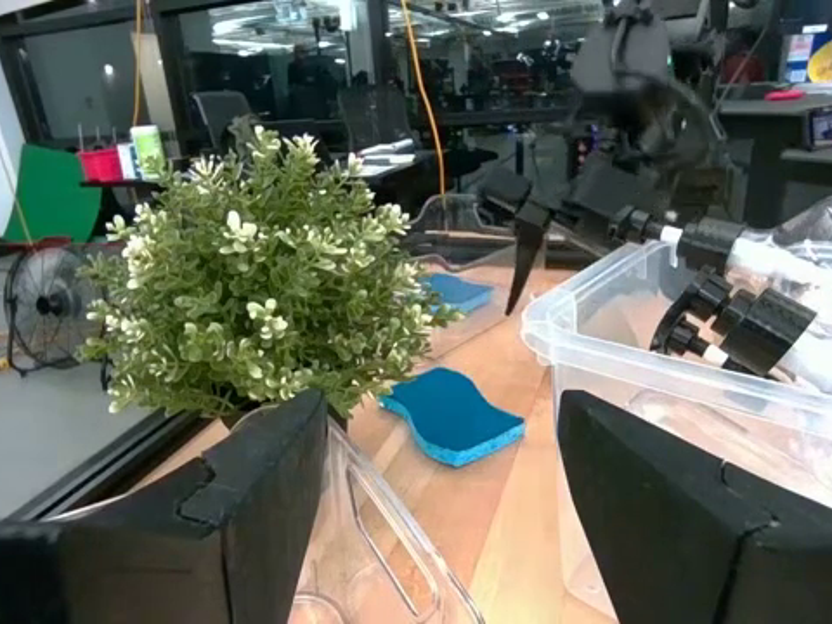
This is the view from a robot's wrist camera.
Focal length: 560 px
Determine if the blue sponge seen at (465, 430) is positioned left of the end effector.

no

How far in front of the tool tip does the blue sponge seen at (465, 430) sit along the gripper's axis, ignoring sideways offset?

I'd say 0.256 m.

